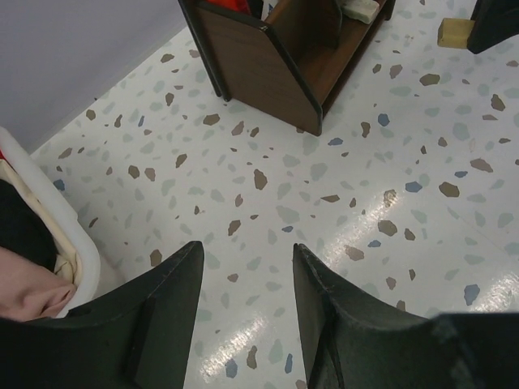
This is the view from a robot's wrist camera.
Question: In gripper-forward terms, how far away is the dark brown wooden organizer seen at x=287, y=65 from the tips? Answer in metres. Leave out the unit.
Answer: 0.178

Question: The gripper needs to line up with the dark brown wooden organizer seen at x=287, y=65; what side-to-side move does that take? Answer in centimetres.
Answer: right: 2.9

